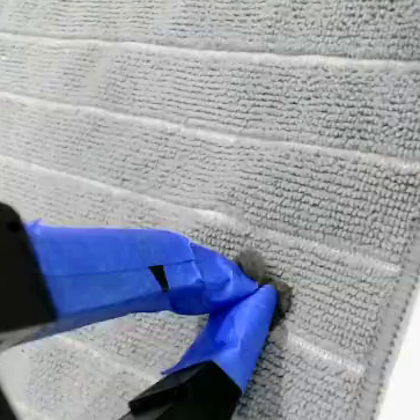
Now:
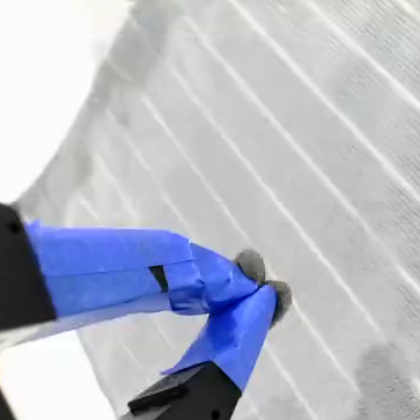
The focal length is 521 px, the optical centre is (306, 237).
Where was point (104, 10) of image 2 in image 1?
out of view
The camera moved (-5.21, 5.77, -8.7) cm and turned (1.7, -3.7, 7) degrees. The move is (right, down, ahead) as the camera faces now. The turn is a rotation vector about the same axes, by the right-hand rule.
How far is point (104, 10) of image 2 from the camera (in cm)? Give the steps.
Match in image 1: out of view, so can't triangulate
Depth ≈ 28.2 cm
